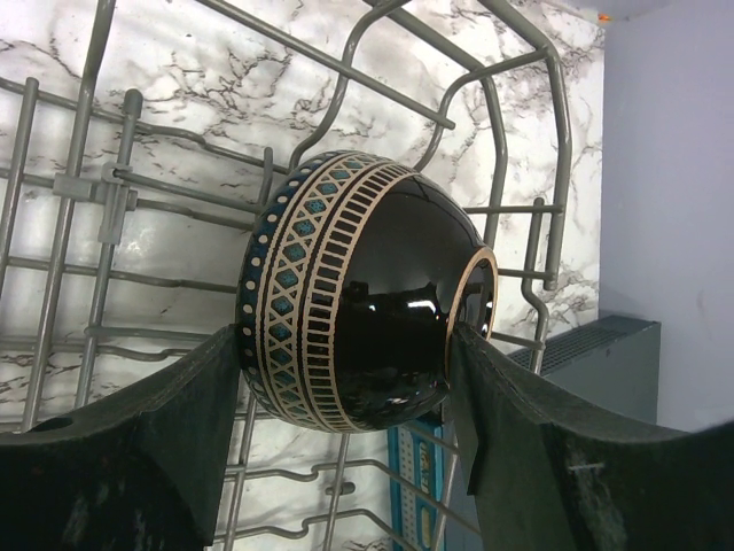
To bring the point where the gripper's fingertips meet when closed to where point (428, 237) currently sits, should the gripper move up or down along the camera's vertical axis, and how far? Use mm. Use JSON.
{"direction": "up", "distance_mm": 32}

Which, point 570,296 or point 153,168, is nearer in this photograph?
point 153,168

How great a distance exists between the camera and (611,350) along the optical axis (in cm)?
35.4

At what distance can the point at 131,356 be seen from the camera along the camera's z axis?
0.18 meters

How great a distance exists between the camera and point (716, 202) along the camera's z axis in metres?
0.38

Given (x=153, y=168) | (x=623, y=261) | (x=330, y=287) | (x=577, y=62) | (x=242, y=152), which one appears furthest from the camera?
(x=623, y=261)

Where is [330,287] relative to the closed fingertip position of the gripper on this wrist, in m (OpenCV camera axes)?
(-0.005, -0.017, -0.025)

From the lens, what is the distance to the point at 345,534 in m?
0.26

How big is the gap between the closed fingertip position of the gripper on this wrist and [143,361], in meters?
0.09

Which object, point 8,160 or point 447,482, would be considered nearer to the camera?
point 8,160

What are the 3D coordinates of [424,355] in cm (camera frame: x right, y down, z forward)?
(1.6, 2.3, 13.5)

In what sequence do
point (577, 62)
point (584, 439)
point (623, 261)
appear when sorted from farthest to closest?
1. point (623, 261)
2. point (577, 62)
3. point (584, 439)

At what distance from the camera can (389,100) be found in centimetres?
25.5

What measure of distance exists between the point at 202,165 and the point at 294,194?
0.273 ft

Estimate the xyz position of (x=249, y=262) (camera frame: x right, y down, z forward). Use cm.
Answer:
(-3.6, -0.5, 13.4)

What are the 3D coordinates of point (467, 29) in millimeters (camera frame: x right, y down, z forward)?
(63, -162, 289)

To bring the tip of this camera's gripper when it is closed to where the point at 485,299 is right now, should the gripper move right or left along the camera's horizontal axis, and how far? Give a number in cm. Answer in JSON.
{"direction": "right", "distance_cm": 4.6}

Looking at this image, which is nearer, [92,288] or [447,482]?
[92,288]

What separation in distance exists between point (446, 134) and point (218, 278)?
0.17 meters

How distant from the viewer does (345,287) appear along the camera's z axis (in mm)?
125

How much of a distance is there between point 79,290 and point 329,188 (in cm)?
11.1

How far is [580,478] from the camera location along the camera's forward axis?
0.05 m

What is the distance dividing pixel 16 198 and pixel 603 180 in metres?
0.47

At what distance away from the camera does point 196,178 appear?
0.637 feet

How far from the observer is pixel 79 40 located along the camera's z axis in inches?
6.49

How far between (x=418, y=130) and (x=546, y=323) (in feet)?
0.46

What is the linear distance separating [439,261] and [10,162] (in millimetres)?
152
